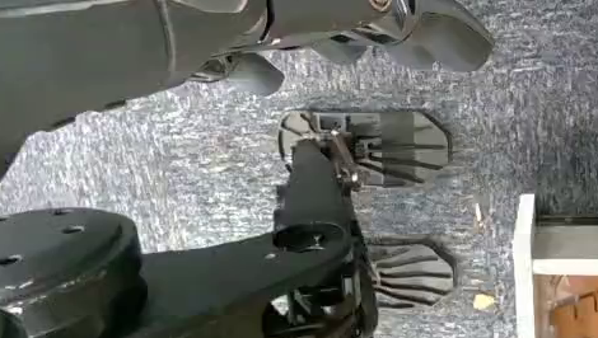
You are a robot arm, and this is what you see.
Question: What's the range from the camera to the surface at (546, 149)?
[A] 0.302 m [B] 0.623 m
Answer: [B] 0.623 m

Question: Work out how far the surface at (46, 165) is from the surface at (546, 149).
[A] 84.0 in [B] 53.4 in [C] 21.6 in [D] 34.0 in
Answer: [D] 34.0 in

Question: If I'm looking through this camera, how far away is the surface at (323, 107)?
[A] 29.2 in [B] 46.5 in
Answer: [A] 29.2 in

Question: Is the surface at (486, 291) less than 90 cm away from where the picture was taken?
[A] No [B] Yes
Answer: [B] Yes

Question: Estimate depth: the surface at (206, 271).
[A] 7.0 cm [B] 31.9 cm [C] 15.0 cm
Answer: [B] 31.9 cm

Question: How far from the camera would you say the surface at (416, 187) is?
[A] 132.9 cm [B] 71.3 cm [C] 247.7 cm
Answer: [B] 71.3 cm

